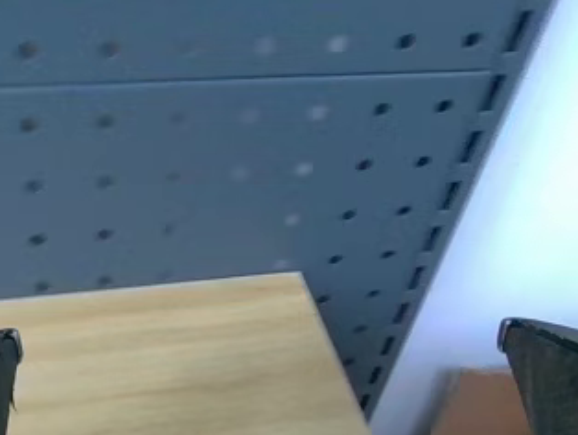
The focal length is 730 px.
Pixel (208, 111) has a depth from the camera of 0.248 m.
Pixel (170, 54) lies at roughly 0.228 m from the camera.
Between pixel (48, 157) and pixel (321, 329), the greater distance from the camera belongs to pixel (321, 329).
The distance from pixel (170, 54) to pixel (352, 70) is 0.064 m.
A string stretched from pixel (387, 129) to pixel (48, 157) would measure 0.124 m.
